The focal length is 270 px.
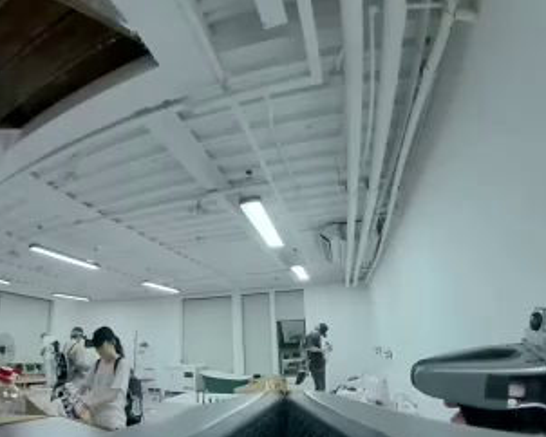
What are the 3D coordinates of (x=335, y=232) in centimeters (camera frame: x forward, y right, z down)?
(351.9, 81.3, 16.9)

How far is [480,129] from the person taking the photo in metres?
1.013

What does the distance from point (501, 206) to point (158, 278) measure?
5.002 metres

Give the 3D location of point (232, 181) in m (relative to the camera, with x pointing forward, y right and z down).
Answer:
(2.597, -0.384, -0.354)

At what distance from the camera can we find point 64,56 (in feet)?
3.558

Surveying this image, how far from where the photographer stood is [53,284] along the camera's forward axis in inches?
169.16

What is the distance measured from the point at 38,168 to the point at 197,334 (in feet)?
12.855

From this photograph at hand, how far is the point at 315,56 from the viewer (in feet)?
3.688

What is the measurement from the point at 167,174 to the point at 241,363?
378.6 cm

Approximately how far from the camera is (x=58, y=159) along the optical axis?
2080mm

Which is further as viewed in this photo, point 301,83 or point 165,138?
point 165,138

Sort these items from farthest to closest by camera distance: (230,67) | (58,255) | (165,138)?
1. (58,255)
2. (165,138)
3. (230,67)

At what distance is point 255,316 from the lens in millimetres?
4918

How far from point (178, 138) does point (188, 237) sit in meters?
2.278

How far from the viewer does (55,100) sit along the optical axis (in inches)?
57.81

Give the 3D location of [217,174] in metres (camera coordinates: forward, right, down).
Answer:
(2.388, -0.480, -0.391)

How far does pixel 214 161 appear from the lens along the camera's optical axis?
7.632ft

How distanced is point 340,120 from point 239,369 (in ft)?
14.848

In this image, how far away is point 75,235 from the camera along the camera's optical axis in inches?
136.12

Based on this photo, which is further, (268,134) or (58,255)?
(58,255)

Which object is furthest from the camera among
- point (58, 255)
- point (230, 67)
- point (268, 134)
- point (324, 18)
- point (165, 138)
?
point (58, 255)

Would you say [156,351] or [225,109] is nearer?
[225,109]

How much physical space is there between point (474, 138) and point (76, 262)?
15.345ft
